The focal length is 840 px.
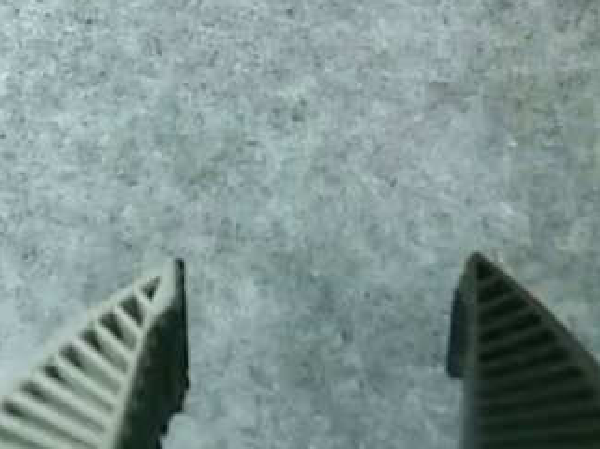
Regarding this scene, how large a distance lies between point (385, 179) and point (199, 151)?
0.04m

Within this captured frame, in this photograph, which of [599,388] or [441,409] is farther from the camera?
[441,409]

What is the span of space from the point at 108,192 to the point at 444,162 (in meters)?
0.07

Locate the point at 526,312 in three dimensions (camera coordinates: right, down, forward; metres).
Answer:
(0.028, 0.011, 0.108)

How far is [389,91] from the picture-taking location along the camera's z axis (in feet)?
0.60

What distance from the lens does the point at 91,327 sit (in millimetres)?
112

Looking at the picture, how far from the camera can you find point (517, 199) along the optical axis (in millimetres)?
177

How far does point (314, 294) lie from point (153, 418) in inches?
2.68

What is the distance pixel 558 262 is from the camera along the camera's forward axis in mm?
173

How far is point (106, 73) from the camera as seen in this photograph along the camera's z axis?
0.19m

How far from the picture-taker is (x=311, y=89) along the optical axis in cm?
18.4

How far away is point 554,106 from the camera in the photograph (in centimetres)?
18.1

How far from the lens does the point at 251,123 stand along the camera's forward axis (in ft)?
0.60

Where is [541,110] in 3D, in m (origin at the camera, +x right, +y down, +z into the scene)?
(0.052, -0.025, 0.181)

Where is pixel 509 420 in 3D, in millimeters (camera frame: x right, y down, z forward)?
(22, 20, 90)

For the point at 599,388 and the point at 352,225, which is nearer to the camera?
the point at 599,388

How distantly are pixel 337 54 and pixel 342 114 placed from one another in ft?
0.05

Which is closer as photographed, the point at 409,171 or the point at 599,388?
the point at 599,388

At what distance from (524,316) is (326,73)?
0.304ft

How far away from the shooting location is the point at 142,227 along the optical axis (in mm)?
178

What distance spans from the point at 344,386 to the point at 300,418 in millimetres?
11
